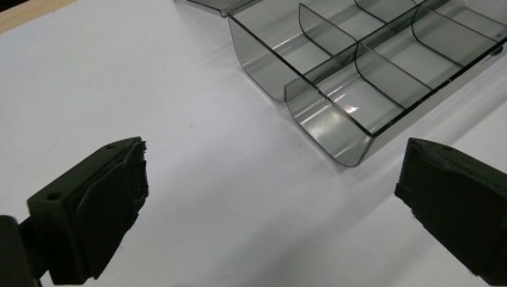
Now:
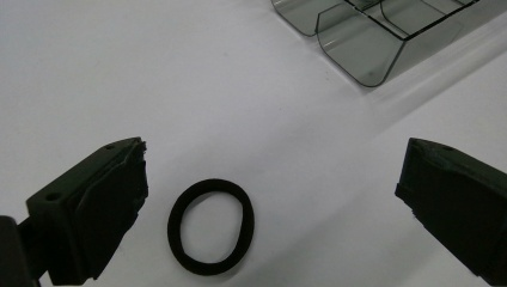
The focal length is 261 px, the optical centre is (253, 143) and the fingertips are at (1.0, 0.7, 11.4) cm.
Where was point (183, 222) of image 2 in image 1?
out of view
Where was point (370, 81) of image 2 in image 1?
[345, 161]
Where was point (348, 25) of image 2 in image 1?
[314, 98]
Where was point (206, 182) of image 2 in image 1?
out of view
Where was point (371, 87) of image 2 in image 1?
[347, 167]
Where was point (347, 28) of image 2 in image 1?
[313, 100]
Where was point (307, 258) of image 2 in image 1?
out of view
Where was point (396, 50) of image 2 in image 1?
[366, 143]
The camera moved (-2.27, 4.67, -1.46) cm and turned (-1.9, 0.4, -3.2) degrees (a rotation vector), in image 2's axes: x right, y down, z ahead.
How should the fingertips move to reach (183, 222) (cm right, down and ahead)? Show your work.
Same point in image 1: out of view, so can't triangulate
Depth by eye ≈ 13.9 cm
Right of the camera = (x - centre x) * depth / focal length = (183 - 253) * 13.9 / 261 = -3.7 cm
Down from the camera = (y - centre y) * depth / focal length = (222 - 143) * 13.9 / 261 = 4.2 cm
Offset = (right, down, depth) - fingertips = (-3.7, 4.2, 13.9) - (1.0, 0.7, 11.4) = (-4.7, 3.5, 2.5) cm
Between the fingers? no
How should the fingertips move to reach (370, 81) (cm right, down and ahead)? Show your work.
Same point in image 1: (345, 161)
Lens distortion: small
With the camera's turn undone = (345, 161) rotated by (1.9, -0.4, 3.2) degrees = (342, 157)
Disparity in y = 157 - 81 = 76 px
Pixels from centre = 157 - 143 = 14 px
Depth = (focal length * move down - pixels from centre * move ahead) / disparity = (261 * 4.67 - 14 * (-1.46)) / 76 = (1218.87 - (-20.44)) / 76 = 1239.31 / 76 = 16.3 cm
Right of the camera = (x - centre x) * depth / focal length = (370 - 253) * 16.3 / 261 = 7.3 cm
Down from the camera = (y - centre y) * depth / focal length = (81 - 143) * 16.3 / 261 = -3.9 cm
Offset = (right, down, depth) - fingertips = (7.3, -3.9, 16.3) - (1.0, 0.7, 11.4) = (6.3, -4.6, 4.9) cm
Between the fingers? no
